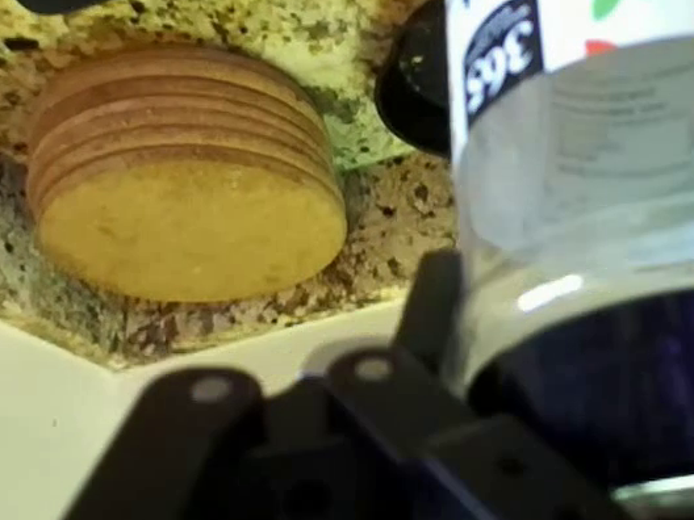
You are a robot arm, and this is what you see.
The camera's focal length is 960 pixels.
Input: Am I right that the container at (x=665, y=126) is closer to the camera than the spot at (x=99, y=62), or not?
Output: yes
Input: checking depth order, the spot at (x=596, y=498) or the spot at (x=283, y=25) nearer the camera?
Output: the spot at (x=596, y=498)
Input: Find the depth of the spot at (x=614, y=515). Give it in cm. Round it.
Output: 9cm
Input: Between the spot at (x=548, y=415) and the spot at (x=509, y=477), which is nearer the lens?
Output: the spot at (x=509, y=477)
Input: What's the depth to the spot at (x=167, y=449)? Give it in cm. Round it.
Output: 11cm
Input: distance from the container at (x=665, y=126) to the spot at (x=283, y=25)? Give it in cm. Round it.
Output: 46cm
